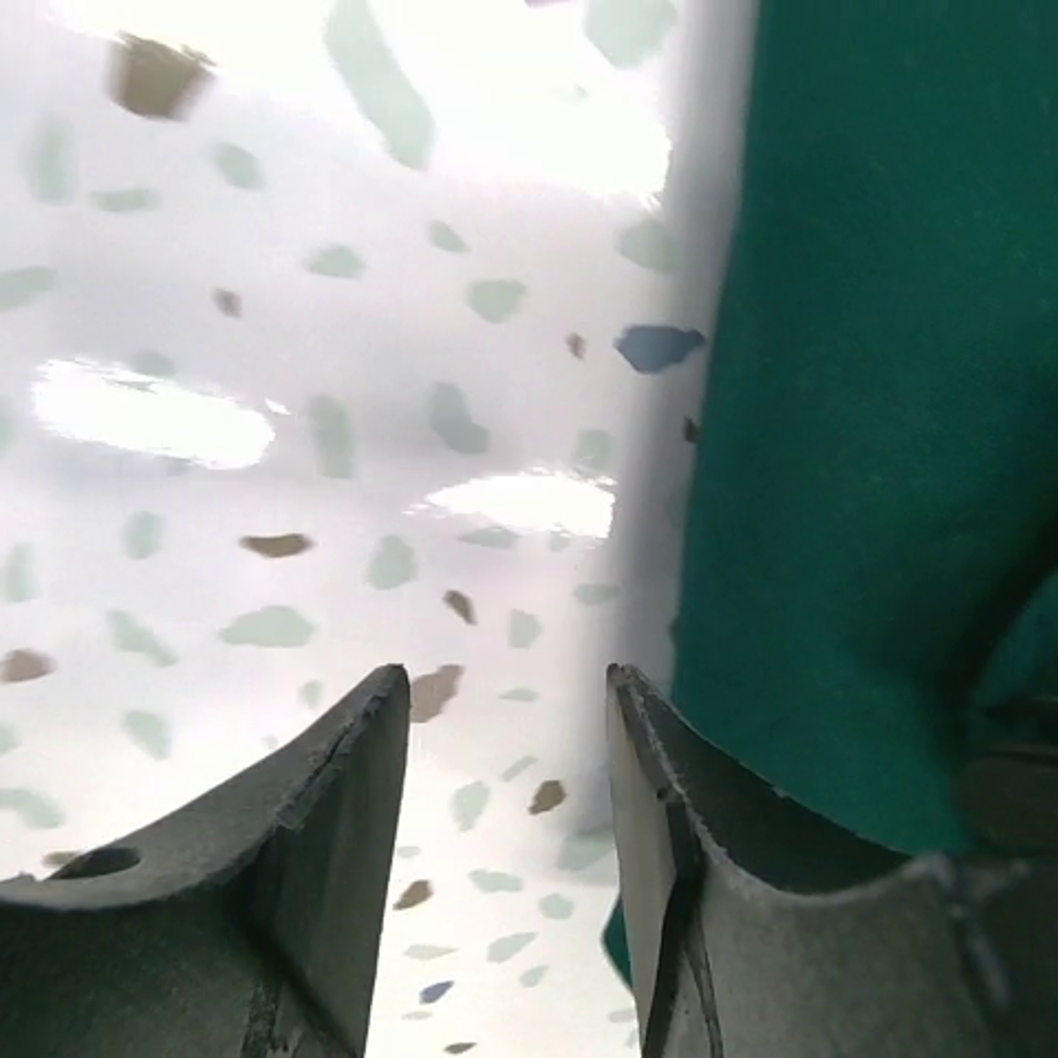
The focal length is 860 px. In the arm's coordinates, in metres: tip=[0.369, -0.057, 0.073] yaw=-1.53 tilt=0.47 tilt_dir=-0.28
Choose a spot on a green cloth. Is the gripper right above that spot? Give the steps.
Green cloth: at (970, 483)
Where the gripper would land: (477, 543)
Error right in the picture ~ 0.095 m
Error up in the picture ~ 0.024 m
Picture right, in the arm's axes = (cos(yaw), sin(yaw)) = (cos(-1.53), sin(-1.53)) = (0.041, -0.999)
Picture up, in the arm's axes = (-sin(yaw), cos(yaw)) = (0.999, 0.041)
Move = error right * picture right + error up * picture up = 0.095 * (0.041, -0.999) + 0.024 * (0.999, 0.041) = (0.028, -0.094) m
Goal = tip + move = (0.369, -0.057) + (0.028, -0.094) = (0.397, -0.151) m
Distance to move = sqrt(0.028**2 + (-0.094)**2) = 0.098 m
Lined up (within 0.02 m)? 0.098 >= 0.02, so no
